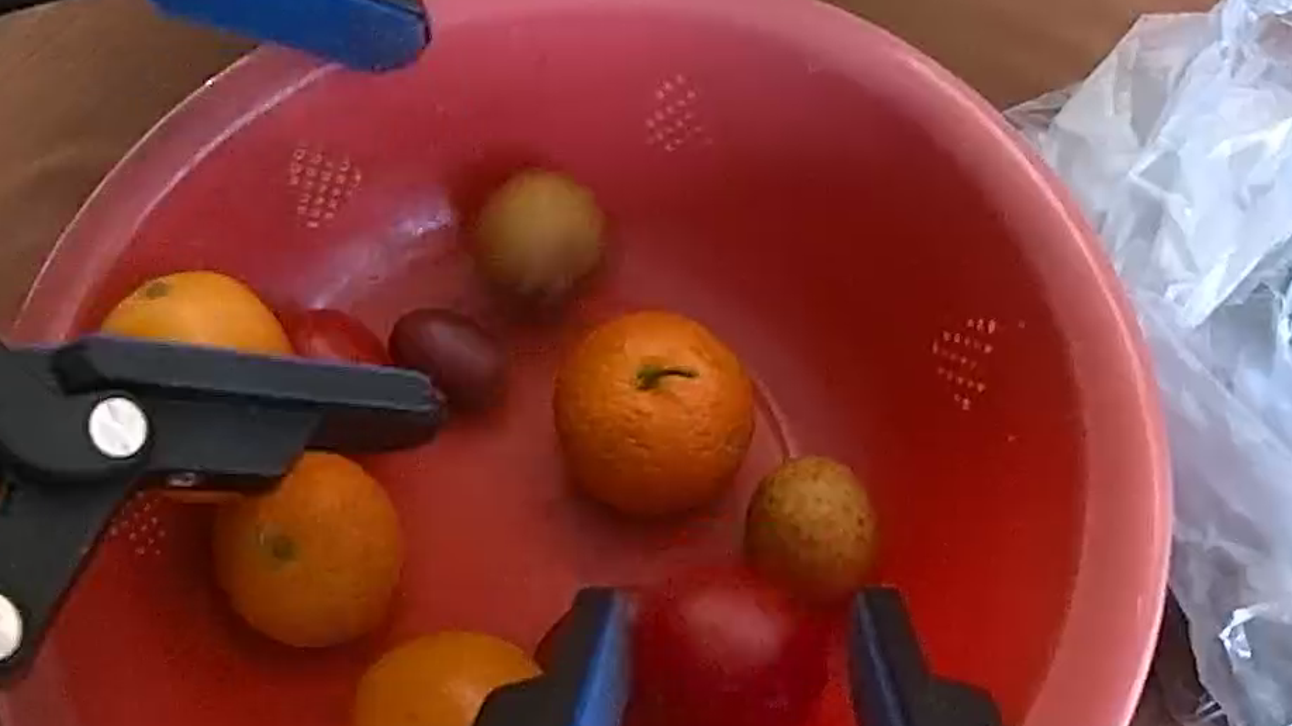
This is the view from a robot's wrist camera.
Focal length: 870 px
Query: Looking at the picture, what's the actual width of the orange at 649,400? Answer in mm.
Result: My estimate is 36 millimeters.
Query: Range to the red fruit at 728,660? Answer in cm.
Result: It's about 12.5 centimeters away.
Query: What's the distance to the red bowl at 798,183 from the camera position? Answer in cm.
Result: 17.0 centimeters or so.
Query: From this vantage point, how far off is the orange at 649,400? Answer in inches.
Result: Estimated at 5.9 inches.
